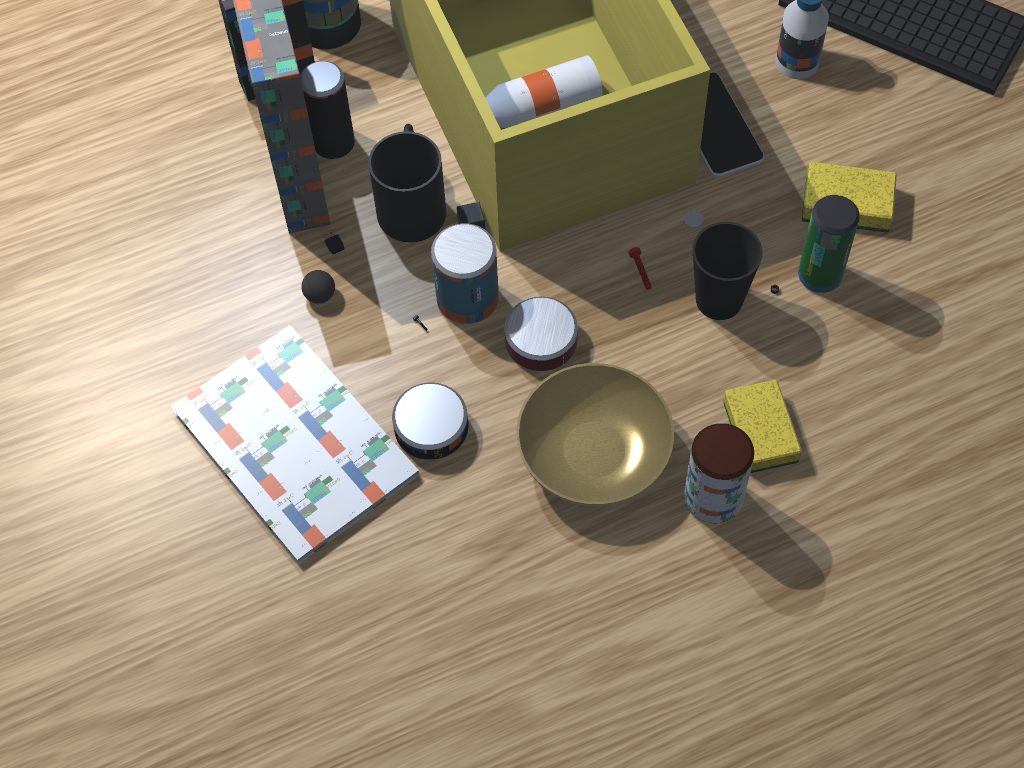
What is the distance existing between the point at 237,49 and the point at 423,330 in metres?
0.423

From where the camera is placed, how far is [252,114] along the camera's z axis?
216.1 centimetres

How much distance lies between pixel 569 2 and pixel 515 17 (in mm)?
75

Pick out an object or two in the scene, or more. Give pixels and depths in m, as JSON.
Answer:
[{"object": "can", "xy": [430, 421], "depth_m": 1.910}, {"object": "coin", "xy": [693, 219], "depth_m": 2.070}]

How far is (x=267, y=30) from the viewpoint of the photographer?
1851mm

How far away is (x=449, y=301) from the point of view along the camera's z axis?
1969 mm

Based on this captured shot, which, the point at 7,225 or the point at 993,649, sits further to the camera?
the point at 7,225

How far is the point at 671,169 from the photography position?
204.9cm

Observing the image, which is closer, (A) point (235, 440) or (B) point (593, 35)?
(A) point (235, 440)

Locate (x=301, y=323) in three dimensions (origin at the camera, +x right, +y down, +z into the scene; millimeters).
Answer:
(-249, -72, 2014)

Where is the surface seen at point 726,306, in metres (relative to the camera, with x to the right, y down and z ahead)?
(0.248, -0.090, 1.969)

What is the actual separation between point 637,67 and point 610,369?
0.424 metres

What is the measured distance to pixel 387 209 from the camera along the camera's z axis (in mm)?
2015

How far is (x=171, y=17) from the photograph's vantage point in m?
2.239

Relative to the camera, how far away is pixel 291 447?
75.64 inches

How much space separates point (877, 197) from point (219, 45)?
0.865 m

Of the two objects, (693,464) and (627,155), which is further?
(627,155)

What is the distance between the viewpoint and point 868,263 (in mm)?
2038
